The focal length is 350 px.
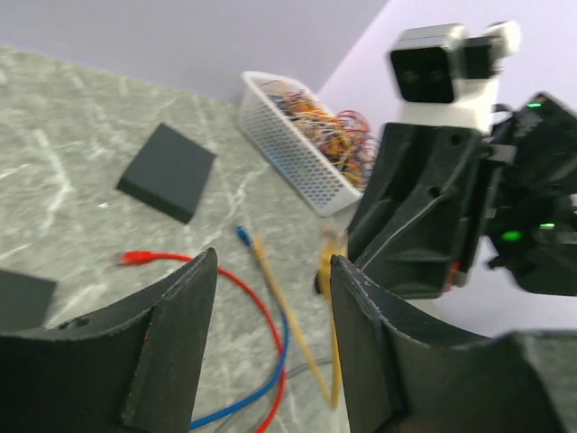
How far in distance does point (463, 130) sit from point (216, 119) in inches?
23.28

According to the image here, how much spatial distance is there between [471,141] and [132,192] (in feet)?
1.25

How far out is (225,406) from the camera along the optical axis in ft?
1.11

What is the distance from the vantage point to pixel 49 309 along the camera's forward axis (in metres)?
0.28

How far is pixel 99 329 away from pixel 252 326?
0.37 m

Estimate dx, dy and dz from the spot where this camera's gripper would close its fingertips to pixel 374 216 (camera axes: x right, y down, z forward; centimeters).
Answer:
(5.6, -1.9, 5.4)

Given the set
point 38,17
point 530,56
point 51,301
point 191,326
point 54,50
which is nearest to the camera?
point 191,326

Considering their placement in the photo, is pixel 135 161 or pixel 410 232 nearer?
pixel 410 232

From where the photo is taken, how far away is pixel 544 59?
2.117 ft

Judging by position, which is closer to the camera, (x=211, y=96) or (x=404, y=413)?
(x=404, y=413)

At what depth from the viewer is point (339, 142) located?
2.251 ft

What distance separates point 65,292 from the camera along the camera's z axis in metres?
0.32

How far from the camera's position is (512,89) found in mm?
680

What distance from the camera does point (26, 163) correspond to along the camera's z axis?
0.38 meters

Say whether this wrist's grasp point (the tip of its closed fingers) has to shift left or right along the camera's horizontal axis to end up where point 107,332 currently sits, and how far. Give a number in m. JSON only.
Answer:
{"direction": "left", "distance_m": 0.028}

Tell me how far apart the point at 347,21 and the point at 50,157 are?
68.6cm

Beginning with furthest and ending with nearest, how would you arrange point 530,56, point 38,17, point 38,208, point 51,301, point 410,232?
point 530,56 → point 38,17 → point 38,208 → point 51,301 → point 410,232

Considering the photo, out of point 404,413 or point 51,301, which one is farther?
point 51,301

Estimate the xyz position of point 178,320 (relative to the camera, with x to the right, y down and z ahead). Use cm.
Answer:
(-3.1, 2.9, 9.9)

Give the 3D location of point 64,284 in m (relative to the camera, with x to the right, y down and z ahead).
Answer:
(-0.206, 0.061, 0.323)

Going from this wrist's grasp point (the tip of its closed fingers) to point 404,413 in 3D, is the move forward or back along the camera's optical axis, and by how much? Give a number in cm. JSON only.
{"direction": "back", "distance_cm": 8.5}

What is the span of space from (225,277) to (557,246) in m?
0.34

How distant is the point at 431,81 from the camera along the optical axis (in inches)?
8.41

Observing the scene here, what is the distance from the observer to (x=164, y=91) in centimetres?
66.1

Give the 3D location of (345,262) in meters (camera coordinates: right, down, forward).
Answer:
(0.022, 0.016, 0.132)

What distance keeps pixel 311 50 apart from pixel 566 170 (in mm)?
690

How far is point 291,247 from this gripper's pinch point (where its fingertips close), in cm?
43.2
